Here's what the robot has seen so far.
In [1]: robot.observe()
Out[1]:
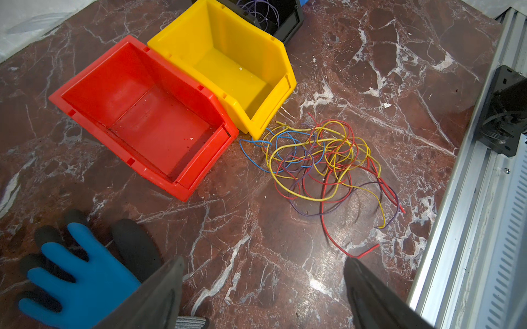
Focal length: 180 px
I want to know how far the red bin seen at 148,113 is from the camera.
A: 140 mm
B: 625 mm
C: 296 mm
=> C: 296 mm
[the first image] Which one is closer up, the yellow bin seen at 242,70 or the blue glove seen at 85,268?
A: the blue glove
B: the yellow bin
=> A: the blue glove
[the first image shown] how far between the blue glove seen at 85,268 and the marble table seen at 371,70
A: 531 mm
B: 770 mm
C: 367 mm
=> A: 531 mm
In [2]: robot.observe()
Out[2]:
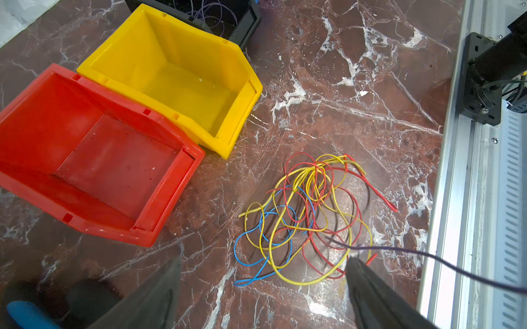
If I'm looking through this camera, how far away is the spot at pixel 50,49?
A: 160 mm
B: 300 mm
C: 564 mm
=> B: 300 mm
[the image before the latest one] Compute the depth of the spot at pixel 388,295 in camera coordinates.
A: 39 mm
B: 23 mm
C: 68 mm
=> C: 68 mm
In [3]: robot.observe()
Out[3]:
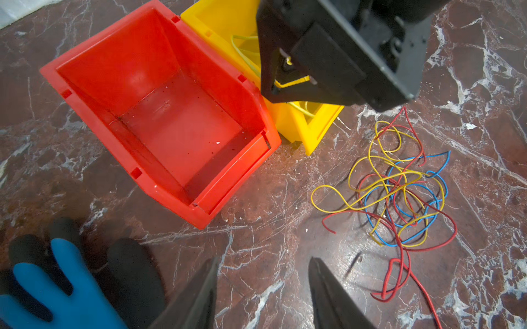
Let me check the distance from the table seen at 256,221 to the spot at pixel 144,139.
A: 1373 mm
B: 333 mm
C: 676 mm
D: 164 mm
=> D: 164 mm
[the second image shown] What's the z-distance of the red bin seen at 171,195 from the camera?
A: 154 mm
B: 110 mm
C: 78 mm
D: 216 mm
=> D: 216 mm
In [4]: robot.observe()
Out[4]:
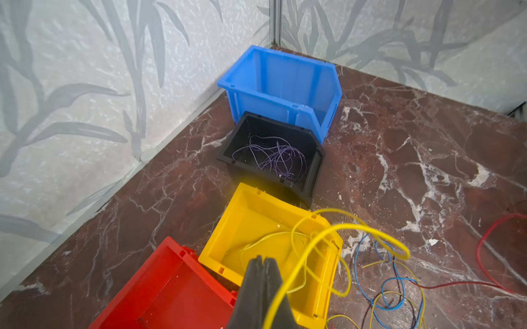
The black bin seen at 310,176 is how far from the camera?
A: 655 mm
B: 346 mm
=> B: 346 mm
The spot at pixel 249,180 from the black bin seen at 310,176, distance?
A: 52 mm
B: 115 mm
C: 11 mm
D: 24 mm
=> B: 115 mm
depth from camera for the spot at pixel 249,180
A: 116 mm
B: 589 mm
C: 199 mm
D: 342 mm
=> D: 342 mm
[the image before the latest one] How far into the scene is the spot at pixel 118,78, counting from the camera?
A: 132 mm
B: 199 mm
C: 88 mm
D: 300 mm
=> B: 199 mm
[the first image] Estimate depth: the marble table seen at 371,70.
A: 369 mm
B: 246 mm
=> A: 369 mm
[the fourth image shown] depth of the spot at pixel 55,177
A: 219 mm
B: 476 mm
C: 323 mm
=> C: 323 mm
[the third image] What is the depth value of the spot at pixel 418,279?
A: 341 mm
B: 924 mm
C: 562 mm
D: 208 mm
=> D: 208 mm
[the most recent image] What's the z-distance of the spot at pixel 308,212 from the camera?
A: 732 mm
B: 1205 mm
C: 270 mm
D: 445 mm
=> C: 270 mm
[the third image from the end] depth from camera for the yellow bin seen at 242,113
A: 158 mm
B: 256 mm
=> B: 256 mm
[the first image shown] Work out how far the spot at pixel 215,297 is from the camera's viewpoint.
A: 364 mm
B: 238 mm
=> B: 238 mm
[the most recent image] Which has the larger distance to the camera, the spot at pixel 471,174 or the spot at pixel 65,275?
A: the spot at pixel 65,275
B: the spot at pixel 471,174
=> B: the spot at pixel 471,174
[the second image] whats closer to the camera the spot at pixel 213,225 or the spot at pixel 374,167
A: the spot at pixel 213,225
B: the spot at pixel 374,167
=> A: the spot at pixel 213,225
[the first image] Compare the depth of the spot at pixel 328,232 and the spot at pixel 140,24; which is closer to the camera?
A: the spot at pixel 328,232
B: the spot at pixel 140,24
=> A: the spot at pixel 328,232
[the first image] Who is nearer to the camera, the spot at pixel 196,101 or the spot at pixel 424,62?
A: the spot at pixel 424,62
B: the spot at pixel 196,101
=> B: the spot at pixel 196,101
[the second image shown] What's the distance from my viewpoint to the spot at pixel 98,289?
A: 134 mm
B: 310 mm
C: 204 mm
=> C: 204 mm
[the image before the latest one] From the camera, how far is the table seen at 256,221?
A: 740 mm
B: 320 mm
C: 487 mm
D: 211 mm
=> D: 211 mm
